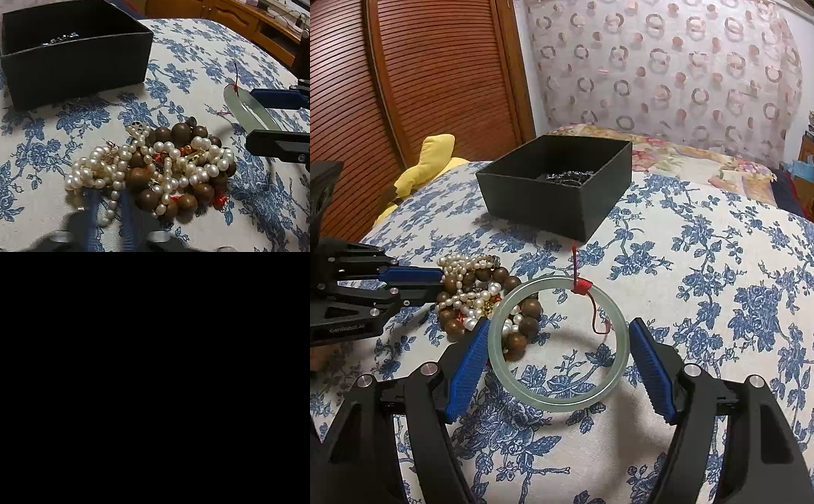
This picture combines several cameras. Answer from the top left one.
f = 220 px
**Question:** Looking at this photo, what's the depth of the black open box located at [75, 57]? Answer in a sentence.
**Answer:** From where the picture was taken, the black open box located at [75, 57] is about 15.2 cm away.

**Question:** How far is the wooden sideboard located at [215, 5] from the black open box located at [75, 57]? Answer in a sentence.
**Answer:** The segment joining the wooden sideboard located at [215, 5] and the black open box located at [75, 57] has a length of 146.3 cm.

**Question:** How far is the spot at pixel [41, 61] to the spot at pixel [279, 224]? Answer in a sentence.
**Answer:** From the spot at pixel [41, 61] to the spot at pixel [279, 224] it is 22.4 cm.

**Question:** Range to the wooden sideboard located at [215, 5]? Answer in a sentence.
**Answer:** By my estimate, the wooden sideboard located at [215, 5] is 128.4 cm from the camera.

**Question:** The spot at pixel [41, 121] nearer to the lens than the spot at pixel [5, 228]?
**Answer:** No

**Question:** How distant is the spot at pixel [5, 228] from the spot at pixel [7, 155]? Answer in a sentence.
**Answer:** From the spot at pixel [7, 155] to the spot at pixel [5, 228] it is 5.6 cm.

